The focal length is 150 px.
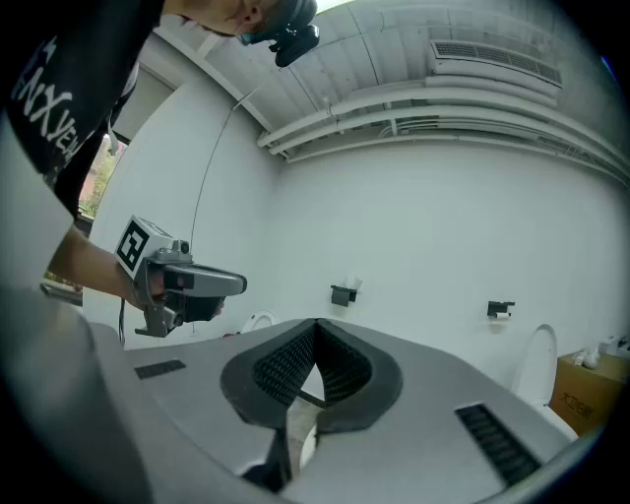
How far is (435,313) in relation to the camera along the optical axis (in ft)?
2.586

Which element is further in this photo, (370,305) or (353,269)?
(353,269)

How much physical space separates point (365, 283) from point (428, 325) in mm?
535

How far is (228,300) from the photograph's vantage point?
1326mm

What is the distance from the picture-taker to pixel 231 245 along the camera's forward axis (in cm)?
138.8

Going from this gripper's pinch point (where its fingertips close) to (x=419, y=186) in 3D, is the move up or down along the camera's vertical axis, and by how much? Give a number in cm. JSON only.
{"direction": "up", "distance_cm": 54.5}

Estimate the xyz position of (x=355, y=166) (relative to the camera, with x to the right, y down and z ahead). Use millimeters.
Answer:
(398, -808, 1409)

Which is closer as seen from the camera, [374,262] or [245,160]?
[374,262]

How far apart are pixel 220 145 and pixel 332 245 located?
150.7 centimetres

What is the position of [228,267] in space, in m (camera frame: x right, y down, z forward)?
(-0.890, 0.226, 1.355)

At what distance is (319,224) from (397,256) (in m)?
0.744

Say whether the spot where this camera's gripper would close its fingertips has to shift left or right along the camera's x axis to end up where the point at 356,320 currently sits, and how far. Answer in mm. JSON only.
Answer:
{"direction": "right", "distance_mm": 303}

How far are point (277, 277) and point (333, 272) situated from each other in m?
0.611

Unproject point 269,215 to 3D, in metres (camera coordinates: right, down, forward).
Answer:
(-0.608, -0.377, 1.805)

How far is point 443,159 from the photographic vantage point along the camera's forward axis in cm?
99.7

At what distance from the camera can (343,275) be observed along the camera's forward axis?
3.846ft

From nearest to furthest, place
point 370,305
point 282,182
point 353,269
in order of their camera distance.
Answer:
point 370,305, point 353,269, point 282,182

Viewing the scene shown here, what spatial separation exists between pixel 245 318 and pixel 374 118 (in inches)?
94.86

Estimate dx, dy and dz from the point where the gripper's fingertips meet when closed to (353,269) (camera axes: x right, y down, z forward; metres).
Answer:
(0.296, 0.140, 1.038)

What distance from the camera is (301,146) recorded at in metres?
1.926

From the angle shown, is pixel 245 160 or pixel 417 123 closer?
pixel 417 123

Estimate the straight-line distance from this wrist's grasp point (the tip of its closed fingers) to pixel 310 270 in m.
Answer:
1.226

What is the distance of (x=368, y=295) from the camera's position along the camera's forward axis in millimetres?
1036

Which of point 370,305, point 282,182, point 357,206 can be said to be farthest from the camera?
point 282,182

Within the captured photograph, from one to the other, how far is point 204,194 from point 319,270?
1256 millimetres

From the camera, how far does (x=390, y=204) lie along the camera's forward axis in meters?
1.147

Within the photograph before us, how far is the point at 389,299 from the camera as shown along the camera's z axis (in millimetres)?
962
